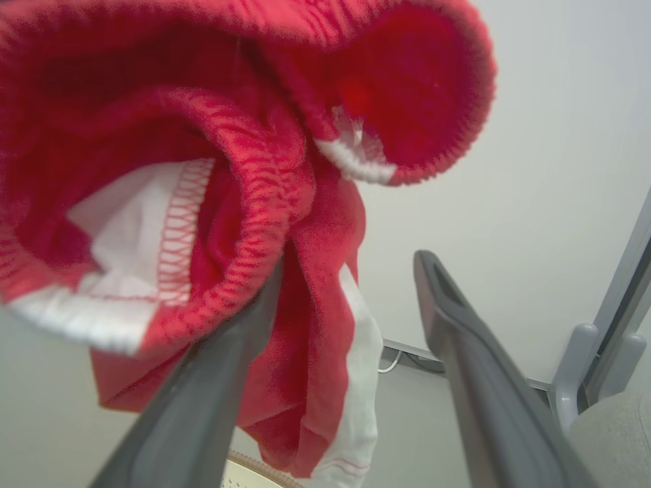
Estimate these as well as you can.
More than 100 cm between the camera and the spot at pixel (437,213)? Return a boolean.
False

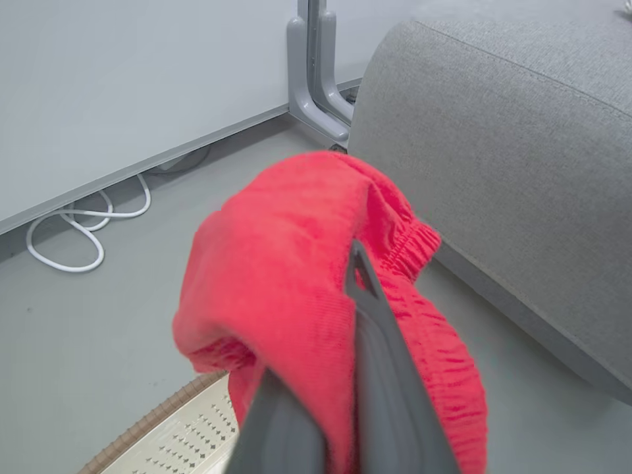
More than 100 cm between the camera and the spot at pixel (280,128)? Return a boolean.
False

